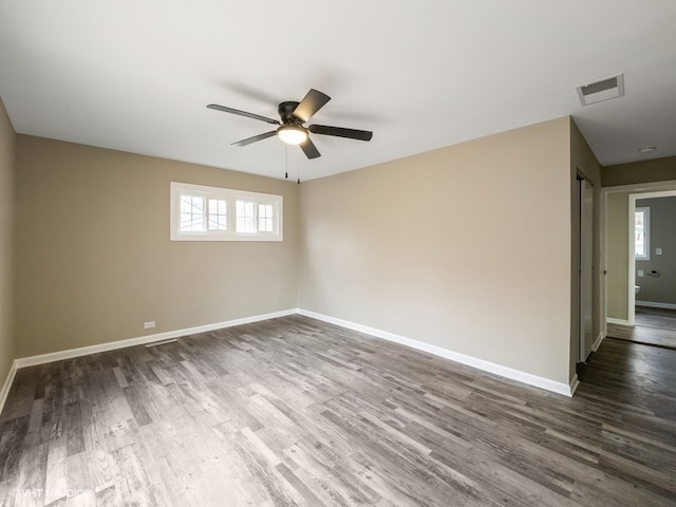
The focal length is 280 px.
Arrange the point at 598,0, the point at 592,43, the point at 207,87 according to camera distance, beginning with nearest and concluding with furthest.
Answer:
1. the point at 598,0
2. the point at 592,43
3. the point at 207,87

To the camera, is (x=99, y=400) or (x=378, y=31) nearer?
(x=378, y=31)

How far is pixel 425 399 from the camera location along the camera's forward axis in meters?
2.60

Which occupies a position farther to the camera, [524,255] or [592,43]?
[524,255]

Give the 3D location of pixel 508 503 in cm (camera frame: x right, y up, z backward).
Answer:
(93, -136, -155)

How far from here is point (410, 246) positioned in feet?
13.0

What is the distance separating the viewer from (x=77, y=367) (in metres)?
3.27

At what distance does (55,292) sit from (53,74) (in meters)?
2.59

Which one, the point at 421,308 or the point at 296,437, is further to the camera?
the point at 421,308

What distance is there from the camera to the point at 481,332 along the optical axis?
327 centimetres

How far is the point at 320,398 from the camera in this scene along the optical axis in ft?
8.59

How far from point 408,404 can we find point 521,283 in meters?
1.70

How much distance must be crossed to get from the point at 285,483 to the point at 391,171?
3738 mm

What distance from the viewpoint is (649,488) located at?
64.9 inches

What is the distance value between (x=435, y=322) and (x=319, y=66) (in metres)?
3.11

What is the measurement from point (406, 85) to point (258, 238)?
12.5ft

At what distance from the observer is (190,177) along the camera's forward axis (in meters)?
4.45

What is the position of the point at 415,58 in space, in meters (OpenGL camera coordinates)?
(0.52, 1.31, -1.92)

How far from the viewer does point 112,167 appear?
12.4 ft

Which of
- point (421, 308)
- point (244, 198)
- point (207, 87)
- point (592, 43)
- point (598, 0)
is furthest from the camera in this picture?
point (244, 198)

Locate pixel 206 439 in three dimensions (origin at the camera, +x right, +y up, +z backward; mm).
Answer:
(-947, -1342, -2051)

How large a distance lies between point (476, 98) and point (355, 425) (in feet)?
9.38

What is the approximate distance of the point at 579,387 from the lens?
9.30ft
